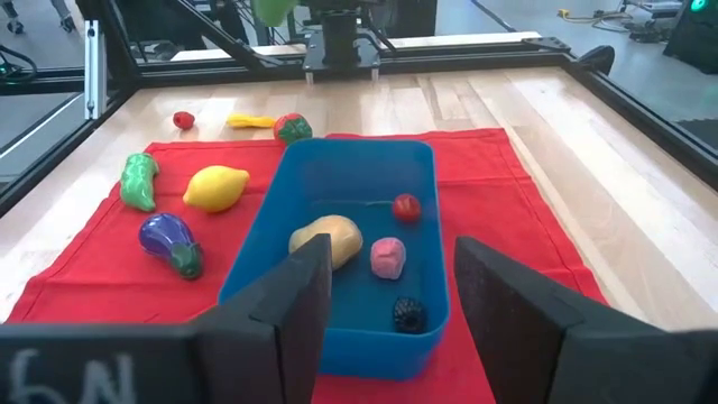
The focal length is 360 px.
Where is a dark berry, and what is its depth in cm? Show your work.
Position in the image: (410, 312)
Opposite edges: (393, 315), (425, 315)
Size in the image = 425 - 393 = 32 px
Actual size ≈ 2.2 cm
Depth = focal length · actual size / size in the image = 360 · 2.2 / 32 = 24.8 cm
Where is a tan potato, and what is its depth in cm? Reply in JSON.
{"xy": [334, 225], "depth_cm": 28.2}
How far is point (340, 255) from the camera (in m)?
0.273
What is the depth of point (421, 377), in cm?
22.3
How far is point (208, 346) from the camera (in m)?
0.041
